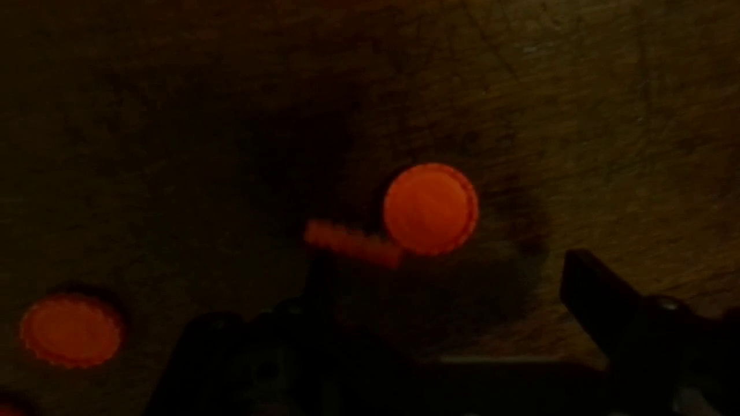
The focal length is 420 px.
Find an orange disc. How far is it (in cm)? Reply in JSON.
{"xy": [430, 207], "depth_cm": 14.5}
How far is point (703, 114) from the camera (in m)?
0.148
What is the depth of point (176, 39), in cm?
11.4
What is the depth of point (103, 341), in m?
0.154
